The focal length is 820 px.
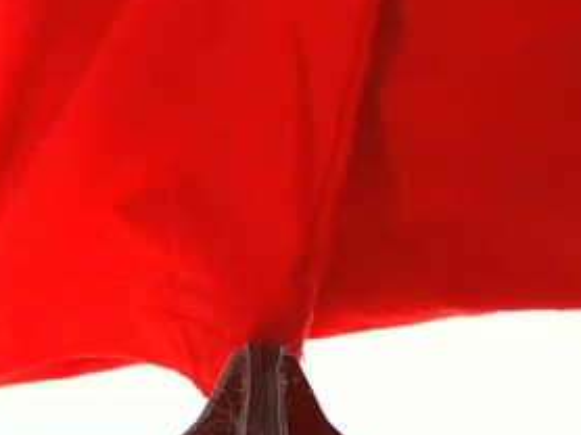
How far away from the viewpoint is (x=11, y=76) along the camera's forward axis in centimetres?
18.3

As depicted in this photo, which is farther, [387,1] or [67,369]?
[67,369]

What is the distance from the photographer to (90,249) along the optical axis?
0.623 ft

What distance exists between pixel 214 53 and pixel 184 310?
5.8 centimetres

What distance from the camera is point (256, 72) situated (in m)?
0.162

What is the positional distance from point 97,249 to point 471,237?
85 mm

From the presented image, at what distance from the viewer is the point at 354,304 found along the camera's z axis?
6.86 inches

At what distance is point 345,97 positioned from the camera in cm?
15.8

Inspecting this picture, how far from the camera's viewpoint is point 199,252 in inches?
7.00

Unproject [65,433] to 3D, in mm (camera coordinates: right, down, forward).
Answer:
(-70, 68, 251)

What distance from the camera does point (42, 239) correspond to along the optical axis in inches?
7.59

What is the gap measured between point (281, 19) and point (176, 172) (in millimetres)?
40

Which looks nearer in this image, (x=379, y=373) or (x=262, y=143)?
(x=262, y=143)

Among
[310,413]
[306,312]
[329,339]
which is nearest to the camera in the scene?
[310,413]

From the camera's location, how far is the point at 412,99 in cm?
15.8

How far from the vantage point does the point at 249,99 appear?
0.540 feet

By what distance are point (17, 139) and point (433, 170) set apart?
0.317 ft

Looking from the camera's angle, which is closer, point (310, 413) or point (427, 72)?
point (310, 413)

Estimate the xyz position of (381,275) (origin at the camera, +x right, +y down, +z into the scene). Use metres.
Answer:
(0.019, 0.012, 0.170)

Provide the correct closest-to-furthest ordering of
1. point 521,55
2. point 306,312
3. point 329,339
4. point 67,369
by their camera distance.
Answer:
point 521,55 < point 306,312 < point 329,339 < point 67,369

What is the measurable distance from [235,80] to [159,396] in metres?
0.101

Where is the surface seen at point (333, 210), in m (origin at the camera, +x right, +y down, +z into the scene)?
(0.009, -0.001, 0.166)

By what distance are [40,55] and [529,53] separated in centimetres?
10.3
